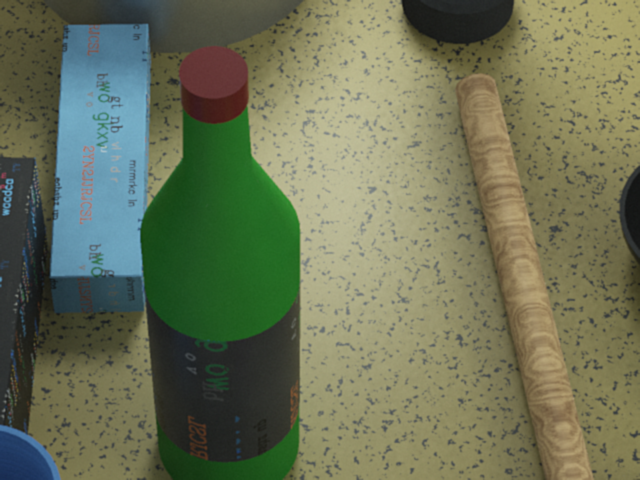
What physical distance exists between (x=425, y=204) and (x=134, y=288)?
18.3 centimetres

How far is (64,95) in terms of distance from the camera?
133.1 cm

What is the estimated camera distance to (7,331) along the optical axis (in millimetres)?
1174

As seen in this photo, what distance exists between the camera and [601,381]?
1.257 m

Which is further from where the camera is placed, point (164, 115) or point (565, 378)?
point (164, 115)

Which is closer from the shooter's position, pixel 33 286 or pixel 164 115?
pixel 33 286

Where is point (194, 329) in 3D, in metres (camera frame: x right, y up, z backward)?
(-0.059, -0.042, -1.085)

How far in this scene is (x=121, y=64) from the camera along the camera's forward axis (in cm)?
134.6

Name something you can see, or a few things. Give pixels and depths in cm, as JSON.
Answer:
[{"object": "box", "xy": [101, 169], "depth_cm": 129.8}]

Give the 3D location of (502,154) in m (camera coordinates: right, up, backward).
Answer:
(0.105, 0.049, -1.321)

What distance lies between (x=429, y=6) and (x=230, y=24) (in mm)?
121

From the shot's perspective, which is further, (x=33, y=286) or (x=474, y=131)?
(x=474, y=131)

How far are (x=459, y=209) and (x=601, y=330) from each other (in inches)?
4.48

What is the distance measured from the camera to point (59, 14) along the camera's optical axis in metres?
1.413

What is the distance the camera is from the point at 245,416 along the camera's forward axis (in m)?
1.145

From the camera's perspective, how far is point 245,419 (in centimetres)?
114.8

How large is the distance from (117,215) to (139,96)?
0.287 feet

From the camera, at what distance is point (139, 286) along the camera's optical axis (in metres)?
1.262
